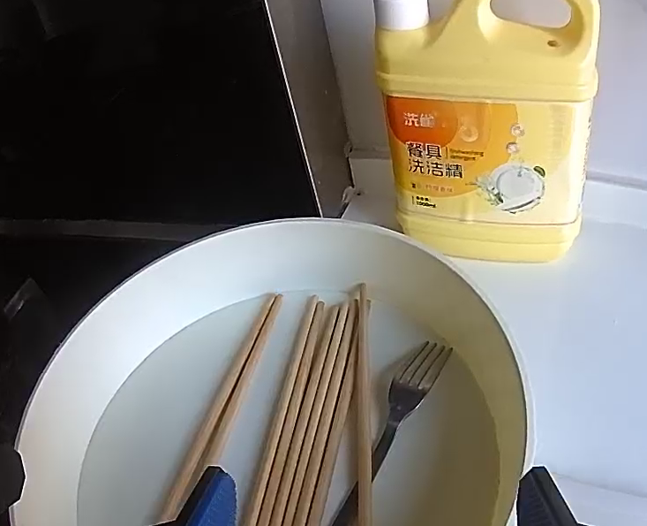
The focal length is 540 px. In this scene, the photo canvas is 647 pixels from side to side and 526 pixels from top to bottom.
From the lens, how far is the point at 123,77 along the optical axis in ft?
1.343

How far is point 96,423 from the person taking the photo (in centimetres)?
33.8

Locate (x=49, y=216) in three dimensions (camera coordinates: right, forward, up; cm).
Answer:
(-32.8, 59.6, 6.7)

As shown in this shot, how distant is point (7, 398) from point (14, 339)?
56 mm

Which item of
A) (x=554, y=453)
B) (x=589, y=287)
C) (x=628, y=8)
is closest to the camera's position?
(x=554, y=453)

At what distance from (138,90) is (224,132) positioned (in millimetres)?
84

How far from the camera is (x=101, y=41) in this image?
390 mm

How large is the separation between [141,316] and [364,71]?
25.9 centimetres

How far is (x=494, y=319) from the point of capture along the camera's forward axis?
264mm

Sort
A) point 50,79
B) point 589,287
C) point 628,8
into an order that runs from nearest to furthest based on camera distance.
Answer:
point 628,8 < point 589,287 < point 50,79

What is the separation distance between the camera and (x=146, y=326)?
1.204 feet

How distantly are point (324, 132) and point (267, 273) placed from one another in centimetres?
13.2

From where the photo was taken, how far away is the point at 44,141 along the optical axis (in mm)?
503

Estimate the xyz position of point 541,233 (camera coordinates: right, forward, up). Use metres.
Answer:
(0.153, 0.366, 0.024)

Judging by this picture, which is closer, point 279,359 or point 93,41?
point 279,359

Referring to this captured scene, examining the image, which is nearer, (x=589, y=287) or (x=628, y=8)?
(x=628, y=8)

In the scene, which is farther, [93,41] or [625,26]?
[93,41]

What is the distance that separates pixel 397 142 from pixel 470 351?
147mm

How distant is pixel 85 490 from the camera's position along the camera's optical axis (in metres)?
0.302

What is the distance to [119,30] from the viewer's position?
37.7 centimetres

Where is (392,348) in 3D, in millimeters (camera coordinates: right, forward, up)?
(42, 330, -52)

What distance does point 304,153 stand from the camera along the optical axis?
40.8cm

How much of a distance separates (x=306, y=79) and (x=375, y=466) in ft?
0.912
